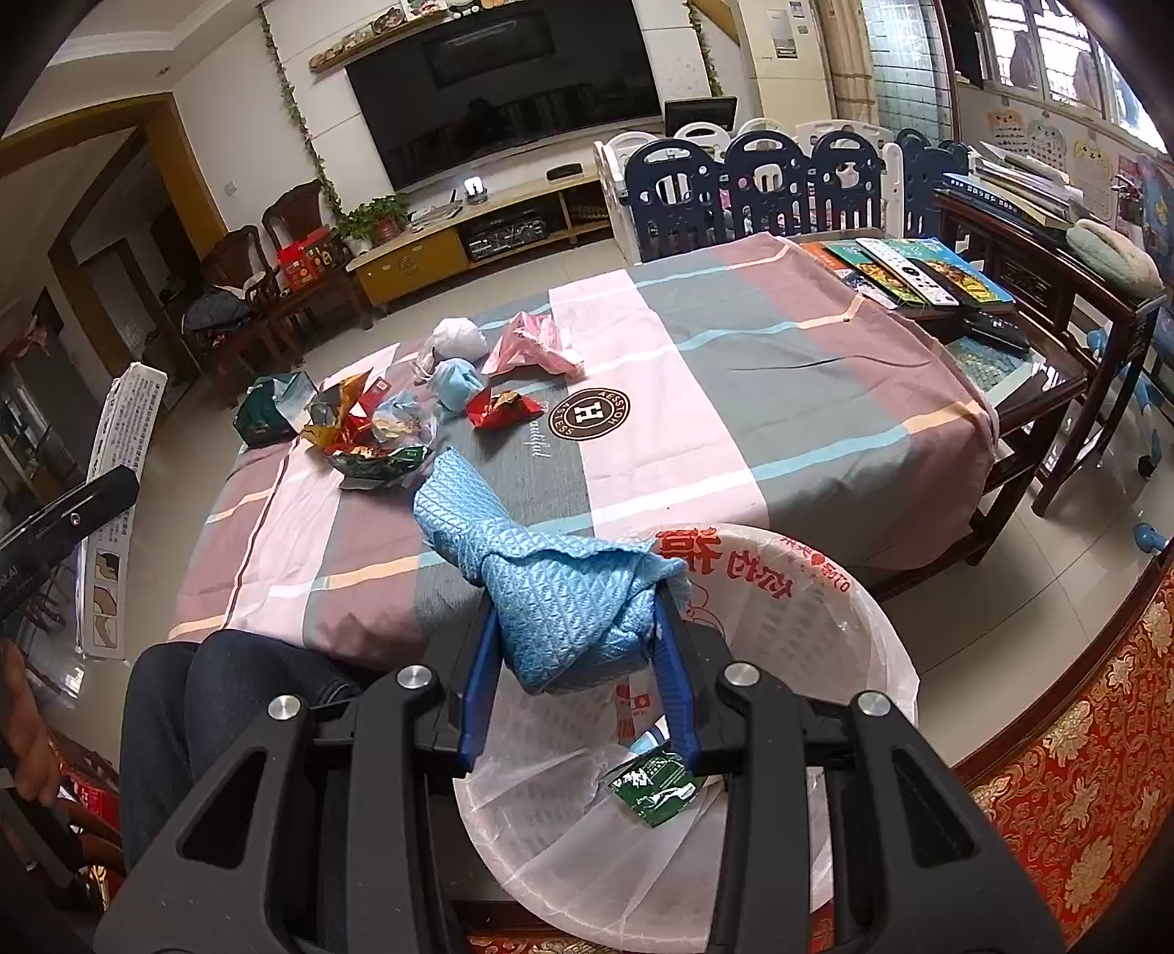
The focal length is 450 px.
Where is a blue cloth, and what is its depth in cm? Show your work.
Location: (454, 382)
Edges: (439, 401), (471, 365)
Apparent span = sqrt((471 - 439)^2 + (401 - 365)^2) = 48 px
Real span: about 5.5 cm
Depth = focal length * real span / apparent span = 450 * 5.5 / 48 = 51.6 cm
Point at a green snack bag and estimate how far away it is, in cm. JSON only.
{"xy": [654, 783], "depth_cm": 30.6}
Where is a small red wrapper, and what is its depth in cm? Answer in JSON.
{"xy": [491, 412], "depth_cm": 43.6}
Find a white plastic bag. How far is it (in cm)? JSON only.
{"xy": [825, 657], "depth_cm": 26.9}
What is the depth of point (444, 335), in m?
0.552
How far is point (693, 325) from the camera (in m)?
0.516
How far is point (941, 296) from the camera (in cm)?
38.7
